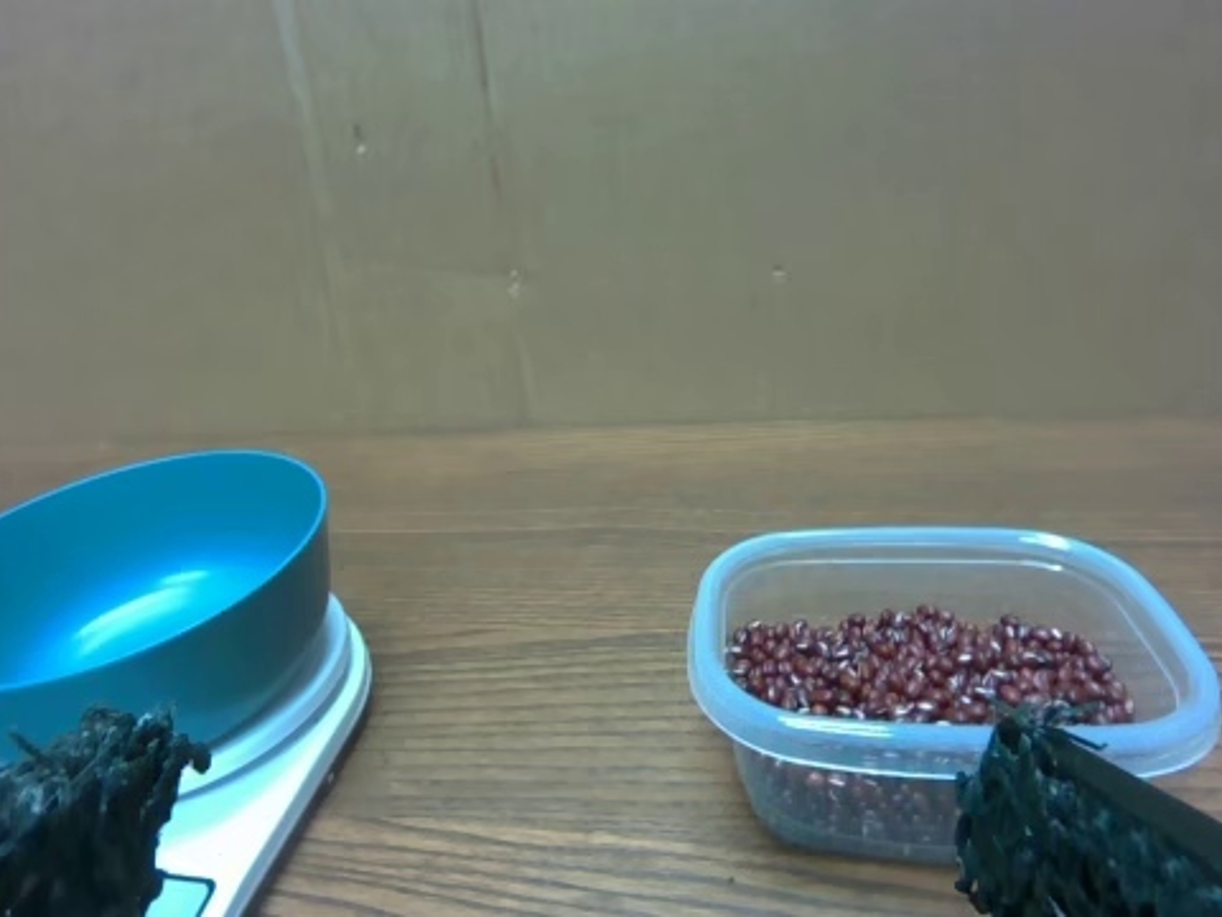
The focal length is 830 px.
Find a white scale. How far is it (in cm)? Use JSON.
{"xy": [245, 801], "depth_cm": 30.7}
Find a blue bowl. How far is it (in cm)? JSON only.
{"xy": [126, 597], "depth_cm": 39.6}
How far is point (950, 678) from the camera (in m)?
0.290
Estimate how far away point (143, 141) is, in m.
0.615
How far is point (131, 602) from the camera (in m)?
0.394
